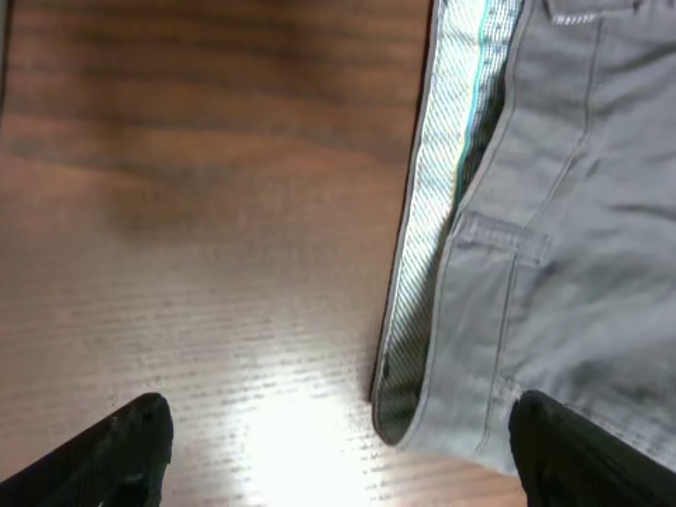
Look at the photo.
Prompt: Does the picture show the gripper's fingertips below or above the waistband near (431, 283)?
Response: below

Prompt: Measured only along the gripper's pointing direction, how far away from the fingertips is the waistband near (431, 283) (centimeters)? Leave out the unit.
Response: 10.8

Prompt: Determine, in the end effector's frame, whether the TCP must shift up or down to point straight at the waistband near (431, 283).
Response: down

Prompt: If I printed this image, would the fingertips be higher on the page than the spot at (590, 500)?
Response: yes

